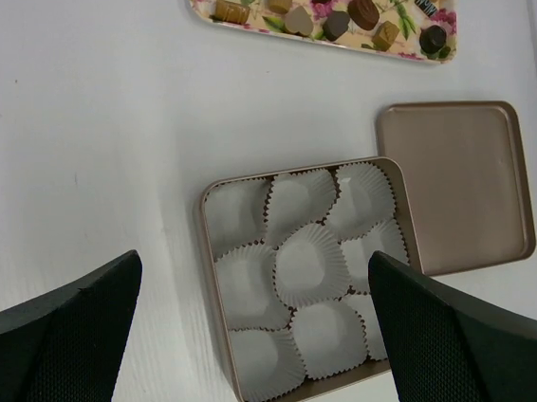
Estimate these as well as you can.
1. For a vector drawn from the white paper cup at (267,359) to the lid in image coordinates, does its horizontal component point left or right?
right
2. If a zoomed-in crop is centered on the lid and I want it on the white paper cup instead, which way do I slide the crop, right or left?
left
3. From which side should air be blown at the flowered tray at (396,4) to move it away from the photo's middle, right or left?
left
